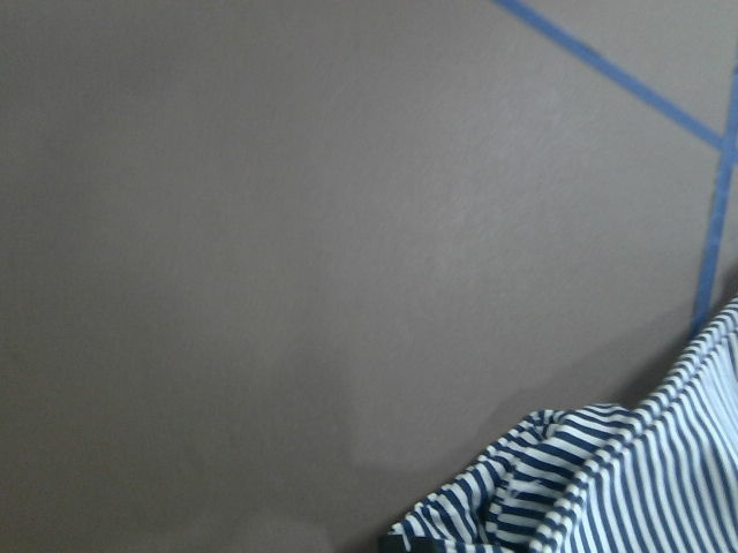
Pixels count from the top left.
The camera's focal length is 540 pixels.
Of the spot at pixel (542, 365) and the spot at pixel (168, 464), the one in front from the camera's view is the spot at pixel (168, 464).
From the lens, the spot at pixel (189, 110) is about 198 millimetres away.
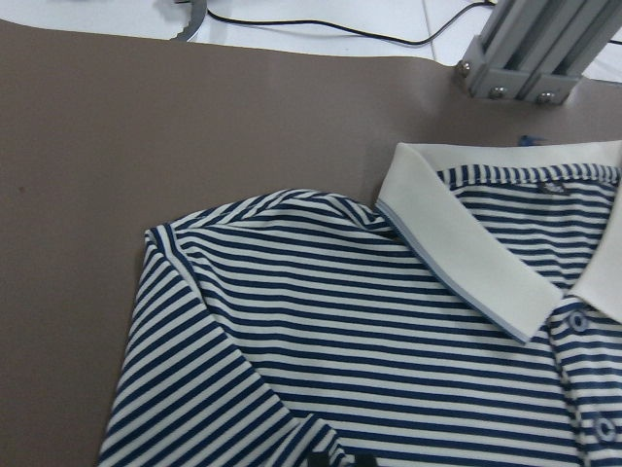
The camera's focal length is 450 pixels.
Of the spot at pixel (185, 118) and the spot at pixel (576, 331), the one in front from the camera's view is the spot at pixel (576, 331).
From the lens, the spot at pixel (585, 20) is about 240 millimetres away.
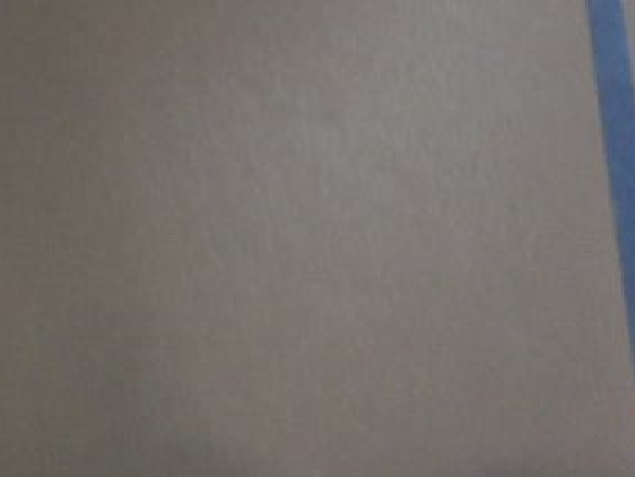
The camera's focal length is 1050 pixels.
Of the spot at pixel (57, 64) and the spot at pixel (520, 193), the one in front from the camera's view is the spot at pixel (57, 64).
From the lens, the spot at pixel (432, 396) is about 203 millimetres away.
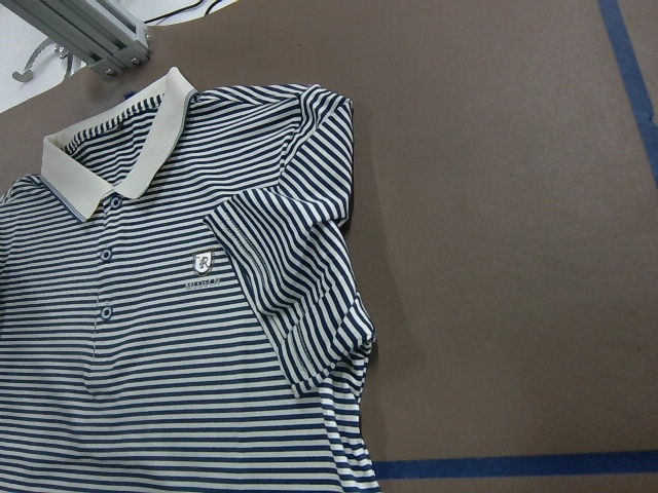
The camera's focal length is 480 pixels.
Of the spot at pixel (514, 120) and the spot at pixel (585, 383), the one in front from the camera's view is the spot at pixel (585, 383).
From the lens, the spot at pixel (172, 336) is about 363 millimetres away.
